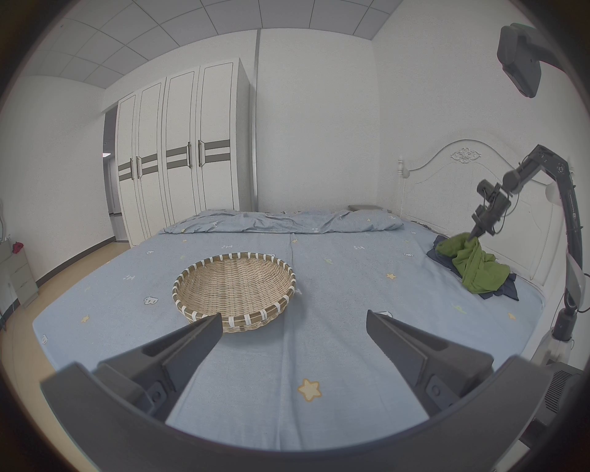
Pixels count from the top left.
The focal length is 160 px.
In the real scene, point (212, 129) and point (227, 322) are separated by 60.6 in, point to point.
By my estimate, point (302, 183) is 72.4 in from the camera.
For point (348, 147) versus point (209, 271), closer to the camera is point (209, 271).
